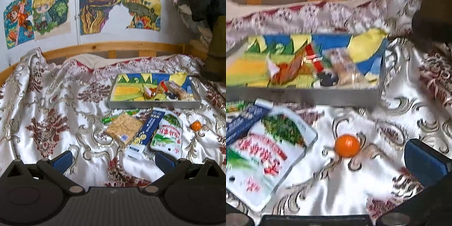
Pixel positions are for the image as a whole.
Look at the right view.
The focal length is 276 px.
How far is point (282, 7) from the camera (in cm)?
79.2
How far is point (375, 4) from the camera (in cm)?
76.5
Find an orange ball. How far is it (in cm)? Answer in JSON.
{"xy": [348, 145], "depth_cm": 36.2}
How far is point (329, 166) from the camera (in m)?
0.335
